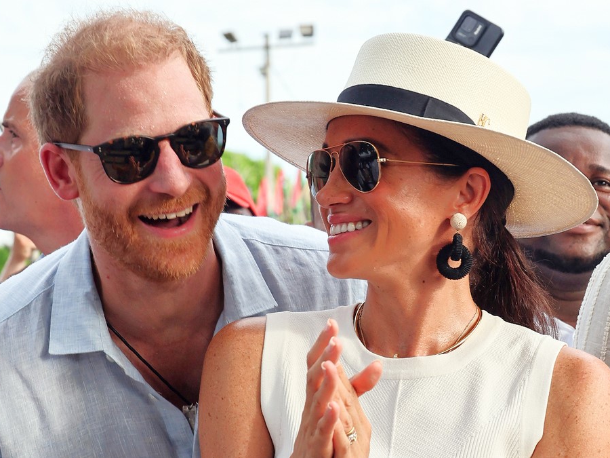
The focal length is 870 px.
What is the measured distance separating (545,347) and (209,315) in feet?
4.15

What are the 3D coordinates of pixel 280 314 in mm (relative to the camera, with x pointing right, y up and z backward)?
(-81, -281, -2848)

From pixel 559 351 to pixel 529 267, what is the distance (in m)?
0.56

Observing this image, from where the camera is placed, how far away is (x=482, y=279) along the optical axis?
304cm

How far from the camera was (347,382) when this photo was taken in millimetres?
2223

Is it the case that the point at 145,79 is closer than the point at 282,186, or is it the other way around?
the point at 145,79

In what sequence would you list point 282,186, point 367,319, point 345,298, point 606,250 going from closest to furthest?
point 367,319
point 345,298
point 606,250
point 282,186

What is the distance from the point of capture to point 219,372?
105 inches

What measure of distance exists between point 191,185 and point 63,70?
65 centimetres

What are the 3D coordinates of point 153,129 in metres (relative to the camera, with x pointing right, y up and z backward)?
(-0.51, 0.33, -2.92)

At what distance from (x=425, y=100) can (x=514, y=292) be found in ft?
2.66

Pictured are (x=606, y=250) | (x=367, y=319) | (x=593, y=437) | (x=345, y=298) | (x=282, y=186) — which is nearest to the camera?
(x=593, y=437)

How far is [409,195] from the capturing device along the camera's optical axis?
2611 millimetres

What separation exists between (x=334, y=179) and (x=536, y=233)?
0.89m

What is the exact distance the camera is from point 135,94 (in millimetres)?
2942

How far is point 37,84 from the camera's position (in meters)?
3.27

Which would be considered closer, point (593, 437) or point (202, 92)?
point (593, 437)

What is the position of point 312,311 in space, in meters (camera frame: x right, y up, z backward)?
(0.03, -0.28, -2.91)

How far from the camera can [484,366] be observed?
8.69ft

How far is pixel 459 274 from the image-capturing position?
266 centimetres

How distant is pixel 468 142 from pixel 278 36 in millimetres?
24461

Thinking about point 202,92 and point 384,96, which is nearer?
point 384,96

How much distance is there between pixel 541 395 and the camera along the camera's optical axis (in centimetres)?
250
